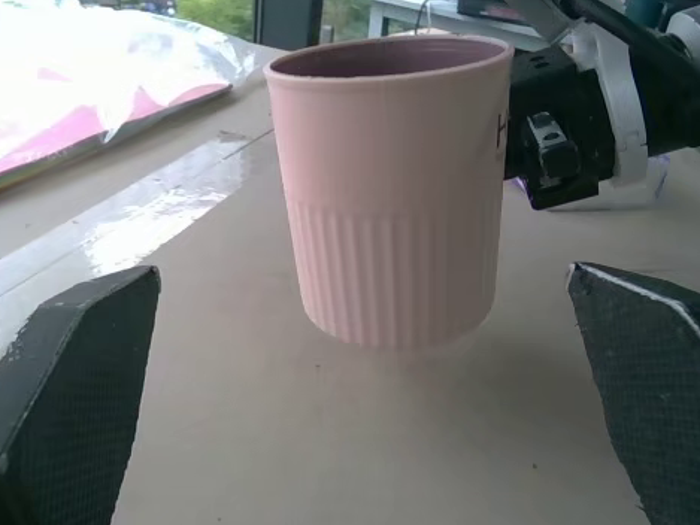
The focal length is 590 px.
Q: I want to know how far pixel 645,318 is from the camera.
A: Pixel 645,318 appears at a camera distance of 8.3 cm.
Q: Depth of pixel 414,273 from the viewer?
A: From the viewpoint of this photo, pixel 414,273 is 20.8 cm away.
Q: What is the distance between pixel 424,84 and pixel 191,93, measured point to point?
A: As the crow flies, pixel 424,84 to pixel 191,93 is 37.0 cm.
Q: Going by depth from the camera, is pixel 191,93 the nearer one relative to pixel 424,84?
A: No
Q: I want to know how far pixel 330,199 is from pixel 463,206.
A: The 3D distance between pixel 330,199 and pixel 463,206 comes to 4.4 cm.
Q: Quick one: depth of pixel 330,199?
A: The camera is separated from pixel 330,199 by 19.8 cm.
Q: In this picture, how far from the camera is pixel 463,206?
A: In camera coordinates, pixel 463,206 has a depth of 20.1 cm.
Q: If I drew a straight line from pixel 332,164 to pixel 414,273, how long would it be?
A: The distance of pixel 332,164 from pixel 414,273 is about 4.8 cm.
